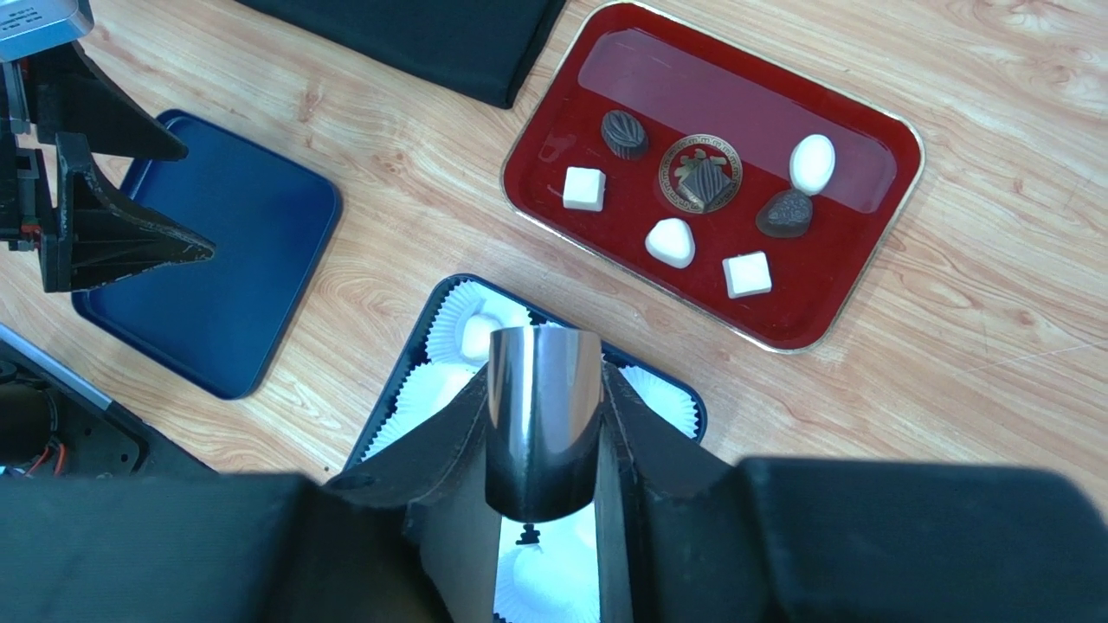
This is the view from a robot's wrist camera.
**the glossy red rectangular tray, width
Use inches. Number only.**
6

**How far from the cube at (584, 189) is the glossy red rectangular tray at (742, 104), in inches? Number only.**
5

**How far away does the cube sit from the point where this was shot, in inches? Number only.**
15

**How long is it, the glossy red rectangular tray, in inches? Number only.**
9

